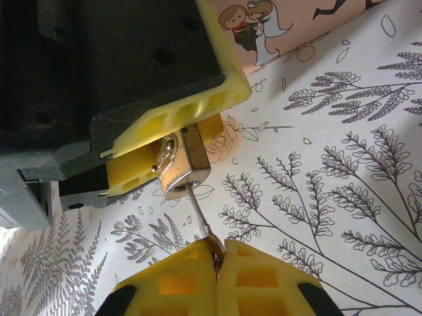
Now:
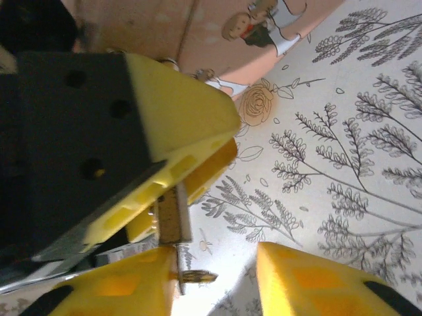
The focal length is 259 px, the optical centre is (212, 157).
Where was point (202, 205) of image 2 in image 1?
[127, 245]
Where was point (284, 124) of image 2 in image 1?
[243, 166]
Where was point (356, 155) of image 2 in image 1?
[315, 211]
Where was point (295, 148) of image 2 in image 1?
[249, 194]
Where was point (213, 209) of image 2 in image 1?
[139, 252]
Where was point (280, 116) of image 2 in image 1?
[240, 157]
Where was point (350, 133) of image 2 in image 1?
[312, 186]
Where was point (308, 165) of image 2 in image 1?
[261, 215]
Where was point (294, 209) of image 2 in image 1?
hidden
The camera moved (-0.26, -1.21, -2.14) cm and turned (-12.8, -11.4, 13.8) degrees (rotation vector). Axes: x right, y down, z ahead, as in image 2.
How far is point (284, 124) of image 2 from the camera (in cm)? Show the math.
Match in image 1: (243, 166)
Lens distortion: small
With the camera's turn undone = (243, 166) rotated by (12.8, 11.4, -13.8) degrees = (292, 92)
Parallax in y = 92 - 124 = -32 px
Pixels from centre = 92 - 157 = -65 px
Depth = (focal length * move down - pixels from centre * move ahead) / parallax = (259 * (-1.21) - (-65) * (-2.14)) / (-32) = (-313.39 - 139.1) / (-32) = -452.49 / (-32) = 14.1 cm
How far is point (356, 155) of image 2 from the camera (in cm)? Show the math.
Match in image 1: (315, 211)
Lens distortion: small
With the camera's turn undone = (315, 211) rotated by (12.8, 11.4, -13.8) degrees = (383, 120)
Parallax in y = 120 - 155 = -35 px
Pixels from centre = 120 - 157 = -37 px
Depth = (focal length * move down - pixels from centre * move ahead) / parallax = (259 * (-1.21) - (-37) * (-2.14)) / (-35) = (-313.39 - 79.18) / (-35) = -392.57 / (-35) = 11.2 cm
